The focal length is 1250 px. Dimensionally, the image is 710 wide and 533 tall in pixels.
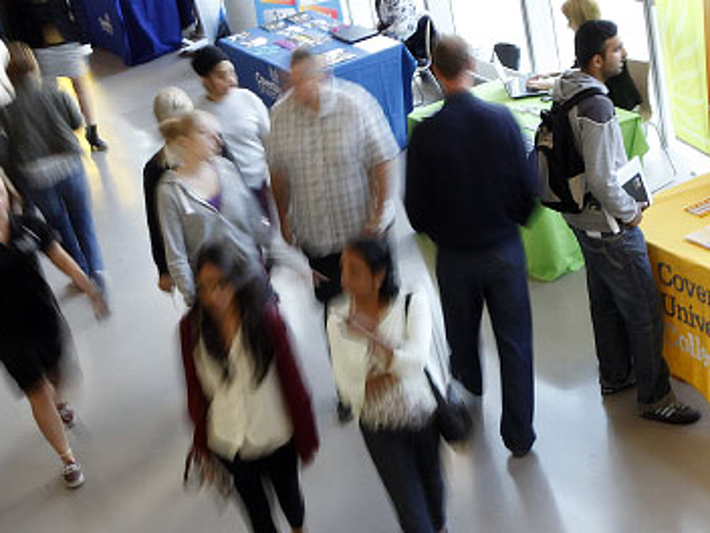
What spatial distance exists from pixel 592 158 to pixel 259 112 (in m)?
1.85

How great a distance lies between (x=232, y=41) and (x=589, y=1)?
4454mm

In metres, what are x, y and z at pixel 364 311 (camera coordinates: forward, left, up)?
(3.55, -0.03, -0.13)

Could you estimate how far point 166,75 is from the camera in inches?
437

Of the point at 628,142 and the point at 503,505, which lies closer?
the point at 503,505

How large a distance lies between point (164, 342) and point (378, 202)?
5.77 feet

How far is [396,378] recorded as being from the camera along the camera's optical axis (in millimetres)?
3590

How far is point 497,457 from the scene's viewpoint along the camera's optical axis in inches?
189

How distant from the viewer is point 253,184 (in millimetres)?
5521

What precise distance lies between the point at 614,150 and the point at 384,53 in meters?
3.99

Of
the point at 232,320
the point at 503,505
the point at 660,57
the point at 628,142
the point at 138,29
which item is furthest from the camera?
the point at 138,29

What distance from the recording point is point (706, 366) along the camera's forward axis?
4.73 meters

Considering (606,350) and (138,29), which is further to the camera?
(138,29)

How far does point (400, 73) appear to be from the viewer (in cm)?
828

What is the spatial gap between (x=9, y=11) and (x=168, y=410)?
510cm

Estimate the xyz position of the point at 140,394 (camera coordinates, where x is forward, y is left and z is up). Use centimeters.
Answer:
(575, 98, -59)

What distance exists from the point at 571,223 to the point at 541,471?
0.94m

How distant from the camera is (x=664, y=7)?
699 cm

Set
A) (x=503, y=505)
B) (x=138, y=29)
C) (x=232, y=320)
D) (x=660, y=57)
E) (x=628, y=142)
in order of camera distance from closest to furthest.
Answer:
(x=232, y=320) < (x=503, y=505) < (x=628, y=142) < (x=660, y=57) < (x=138, y=29)

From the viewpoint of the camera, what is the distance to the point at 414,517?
388cm

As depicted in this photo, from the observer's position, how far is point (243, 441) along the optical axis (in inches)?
145

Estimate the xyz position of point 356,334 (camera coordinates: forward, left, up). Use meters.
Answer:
(3.53, 0.00, -0.19)
